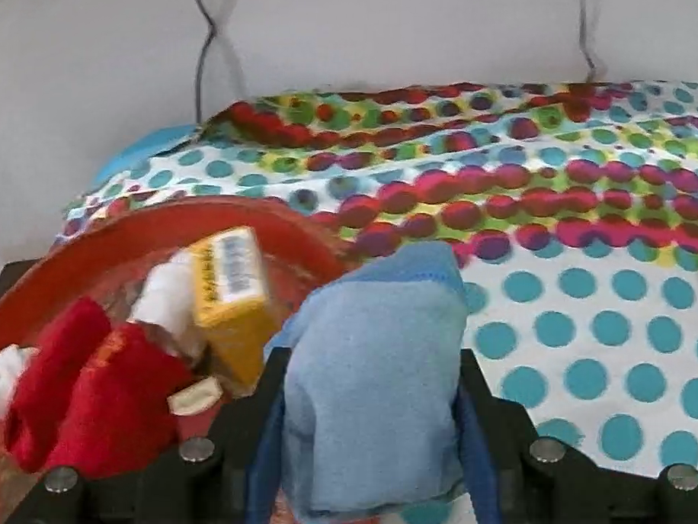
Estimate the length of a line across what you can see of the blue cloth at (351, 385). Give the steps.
True size ≈ 3.7 cm
Edges: (284, 392), (458, 375)
Apparent size = √((458 − 284)² + (392 − 375)²) = 175 px
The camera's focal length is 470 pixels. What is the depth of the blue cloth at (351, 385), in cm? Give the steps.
Distance from the camera = focal length × true size / apparent size = 470 × 3.7 / 175 = 9.9 cm
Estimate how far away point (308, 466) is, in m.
0.093
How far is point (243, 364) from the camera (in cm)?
19.4
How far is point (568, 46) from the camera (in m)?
0.413
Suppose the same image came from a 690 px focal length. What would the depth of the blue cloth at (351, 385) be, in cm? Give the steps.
Distance from the camera = focal length × true size / apparent size = 690 × 3.7 / 175 = 14.6 cm
